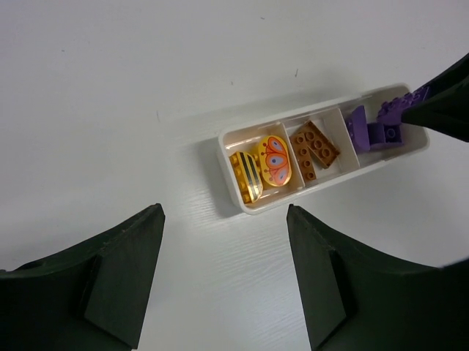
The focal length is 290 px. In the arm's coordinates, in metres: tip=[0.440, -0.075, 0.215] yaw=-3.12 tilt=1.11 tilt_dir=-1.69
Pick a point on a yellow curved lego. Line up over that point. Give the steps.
Yellow curved lego: at (243, 162)
Going straight down, the gripper lands at: (186, 226)
Error right in the picture ≈ 0.061 m
Error up in the picture ≈ 0.072 m
Picture right, in the arm's axes = (cos(yaw), sin(yaw)) = (cos(-3.12), sin(-3.12)) = (-1.000, -0.022)
Picture up, in the arm's axes = (-sin(yaw), cos(yaw)) = (0.022, -1.000)
Move = error right × picture right + error up × picture up = 0.061 × (-1.000, -0.022) + 0.072 × (0.022, -1.000) = (-0.059, -0.073) m
Goal = tip + move = (0.440, -0.075) + (-0.059, -0.073) = (0.381, -0.148) m
Distance to move = √((-0.059)² + (-0.073)²) = 0.094 m
Already lined up (within 0.02 m)? 0.094 ≥ 0.02, so no
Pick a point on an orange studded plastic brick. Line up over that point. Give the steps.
Orange studded plastic brick: at (319, 145)
Going straight down, the gripper lands at: (186, 226)
Error right in the picture ≈ 0.176 m
Error up in the picture ≈ 0.107 m
Picture right, in the arm's axes = (cos(yaw), sin(yaw)) = (cos(-3.12), sin(-3.12)) = (-1.000, -0.022)
Picture up, in the arm's axes = (-sin(yaw), cos(yaw)) = (0.022, -1.000)
Move = error right × picture right + error up × picture up = 0.176 × (-1.000, -0.022) + 0.107 × (0.022, -1.000) = (-0.174, -0.111) m
Goal = tip + move = (0.440, -0.075) + (-0.174, -0.111) = (0.266, -0.186) m
Distance to move = √((-0.174)² + (-0.111)²) = 0.206 m
Already lined up (within 0.02 m)? 0.206 ≥ 0.02, so no
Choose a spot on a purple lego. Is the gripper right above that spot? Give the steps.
Purple lego: at (355, 122)
Going straight down, the gripper lands at: (186, 226)
Error right in the picture ≈ 0.223 m
Error up in the picture ≈ 0.138 m
Picture right, in the arm's axes = (cos(yaw), sin(yaw)) = (cos(-3.12), sin(-3.12)) = (-1.000, -0.022)
Picture up, in the arm's axes = (-sin(yaw), cos(yaw)) = (0.022, -1.000)
Move = error right × picture right + error up × picture up = 0.223 × (-1.000, -0.022) + 0.138 × (0.022, -1.000) = (-0.220, -0.143) m
Goal = tip + move = (0.440, -0.075) + (-0.220, -0.143) = (0.220, -0.218) m
Distance to move = √((-0.220)² + (-0.143)²) = 0.262 m
Lined up (within 0.02 m)? 0.262 ≥ 0.02, so no
